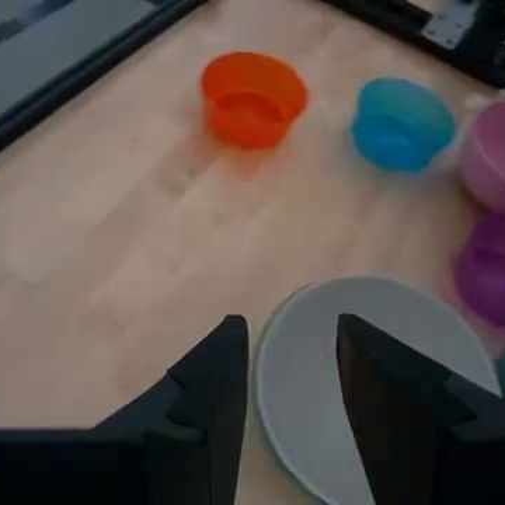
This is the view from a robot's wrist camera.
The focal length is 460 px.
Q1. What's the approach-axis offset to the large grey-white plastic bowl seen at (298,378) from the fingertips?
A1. 19.9 cm

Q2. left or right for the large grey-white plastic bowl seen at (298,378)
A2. right

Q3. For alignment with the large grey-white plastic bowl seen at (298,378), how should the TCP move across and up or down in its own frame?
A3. 2.1 cm to the right; 15.1 cm down

